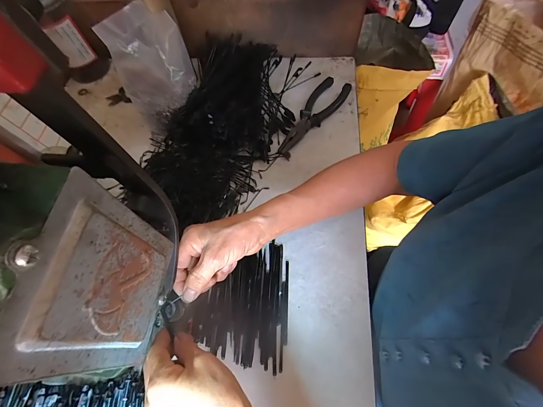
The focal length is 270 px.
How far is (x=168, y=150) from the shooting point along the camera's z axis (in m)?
0.446

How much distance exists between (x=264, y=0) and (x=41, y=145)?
424mm

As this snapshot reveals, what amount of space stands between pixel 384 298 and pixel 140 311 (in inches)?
9.62

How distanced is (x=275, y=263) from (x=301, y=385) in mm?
139

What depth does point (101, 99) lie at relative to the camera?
526 millimetres

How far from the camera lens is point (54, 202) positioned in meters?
0.119

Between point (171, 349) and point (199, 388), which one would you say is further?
point (171, 349)

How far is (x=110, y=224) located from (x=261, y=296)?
0.769 feet

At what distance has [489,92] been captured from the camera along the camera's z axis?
0.794m

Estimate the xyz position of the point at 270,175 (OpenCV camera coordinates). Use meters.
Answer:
(-0.002, -0.044, 0.428)

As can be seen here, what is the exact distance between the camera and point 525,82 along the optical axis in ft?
2.383

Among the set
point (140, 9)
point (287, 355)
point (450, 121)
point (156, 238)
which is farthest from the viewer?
point (450, 121)

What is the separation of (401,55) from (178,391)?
2.728 feet

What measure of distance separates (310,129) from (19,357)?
432mm

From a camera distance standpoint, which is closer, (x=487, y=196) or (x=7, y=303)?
(x=7, y=303)

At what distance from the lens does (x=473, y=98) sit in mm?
809

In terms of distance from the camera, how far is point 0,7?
89 millimetres

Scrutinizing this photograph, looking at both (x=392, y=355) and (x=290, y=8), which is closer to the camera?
(x=392, y=355)

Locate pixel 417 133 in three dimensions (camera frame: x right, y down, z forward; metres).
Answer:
(0.446, -0.215, 0.828)

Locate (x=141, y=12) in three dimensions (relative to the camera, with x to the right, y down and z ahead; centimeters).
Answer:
(-17.8, -26.1, 37.1)

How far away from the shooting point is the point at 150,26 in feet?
1.271

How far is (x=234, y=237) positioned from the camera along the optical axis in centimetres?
27.7

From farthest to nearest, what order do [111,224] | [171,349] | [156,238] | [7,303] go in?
[171,349], [156,238], [111,224], [7,303]
